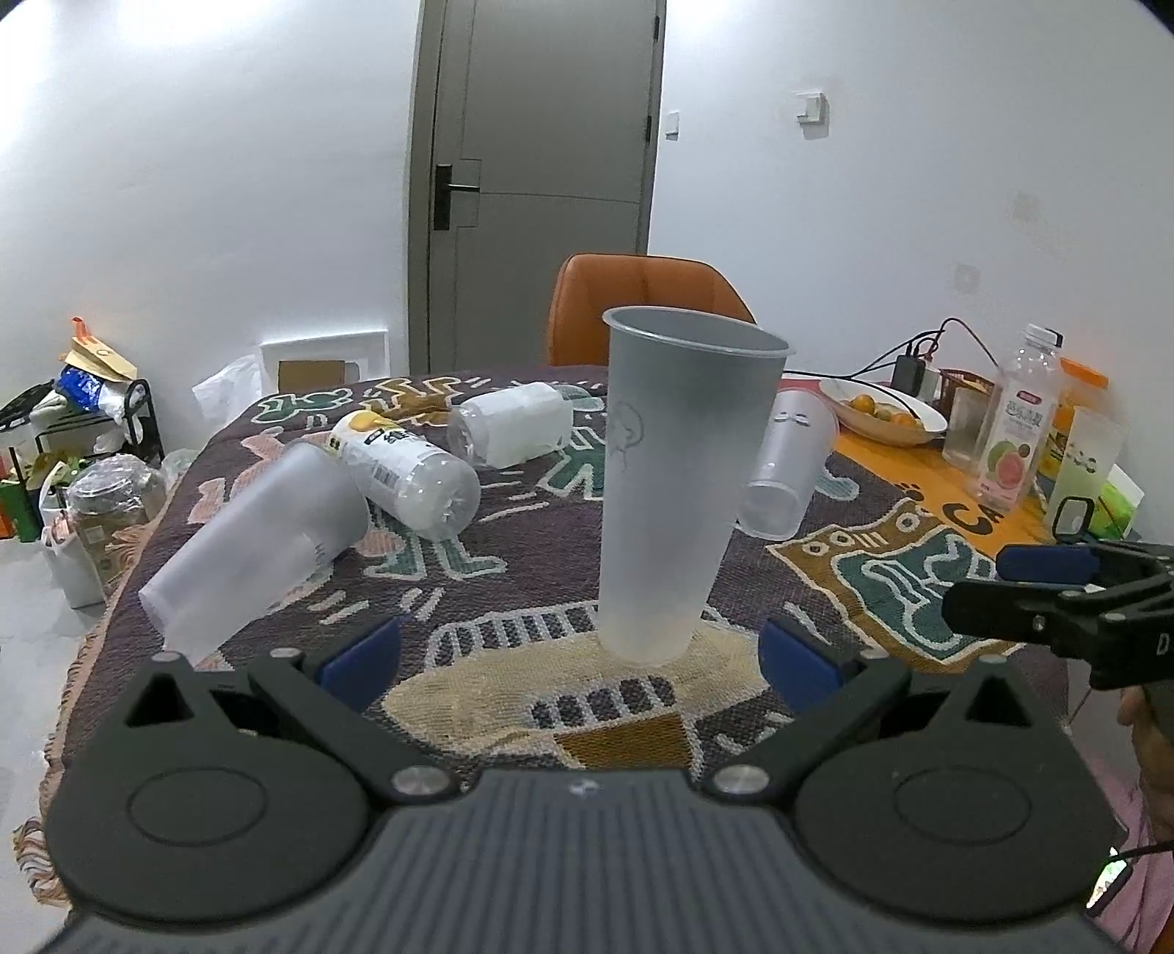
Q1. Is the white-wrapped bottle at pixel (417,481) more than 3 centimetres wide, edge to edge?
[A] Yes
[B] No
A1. A

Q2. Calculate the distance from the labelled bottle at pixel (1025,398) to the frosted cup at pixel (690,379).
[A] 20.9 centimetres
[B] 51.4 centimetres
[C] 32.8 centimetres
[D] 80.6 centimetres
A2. B

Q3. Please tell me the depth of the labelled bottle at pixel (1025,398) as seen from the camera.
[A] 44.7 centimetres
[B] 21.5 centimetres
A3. A

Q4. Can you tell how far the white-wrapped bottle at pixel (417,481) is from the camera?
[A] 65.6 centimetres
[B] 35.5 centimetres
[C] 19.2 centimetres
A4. B

